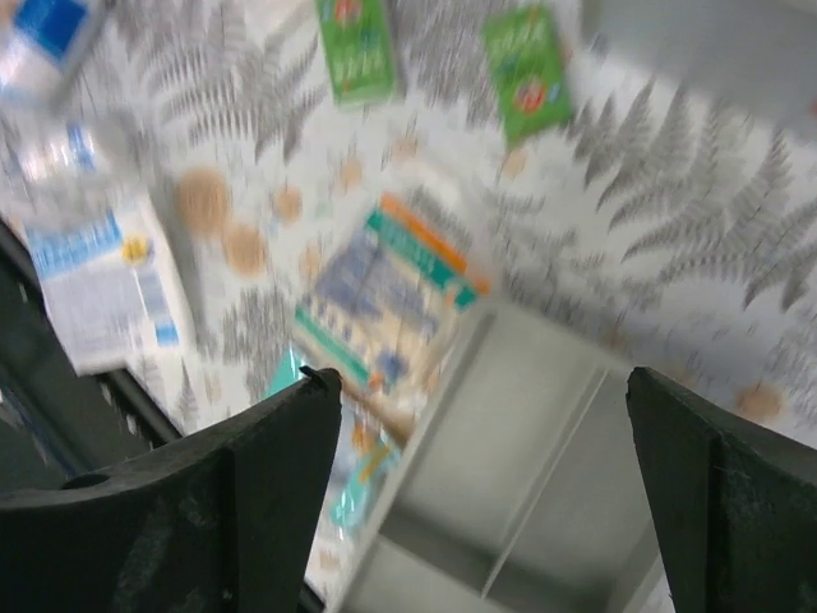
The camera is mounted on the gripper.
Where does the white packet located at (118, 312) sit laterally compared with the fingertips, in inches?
Left by 8.7 in.
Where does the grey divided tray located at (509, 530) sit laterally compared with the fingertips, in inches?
Right by 0.6 in.
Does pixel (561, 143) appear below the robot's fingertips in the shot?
No.
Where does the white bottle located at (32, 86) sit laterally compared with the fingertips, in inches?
Left by 10.4 in.
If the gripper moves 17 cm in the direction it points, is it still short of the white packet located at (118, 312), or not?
No.
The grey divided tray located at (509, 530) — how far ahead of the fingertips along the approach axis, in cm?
Roughly 2.7 cm.
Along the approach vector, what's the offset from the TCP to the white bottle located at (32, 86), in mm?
Roughly 224 mm.
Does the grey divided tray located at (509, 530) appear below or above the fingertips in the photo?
Below.
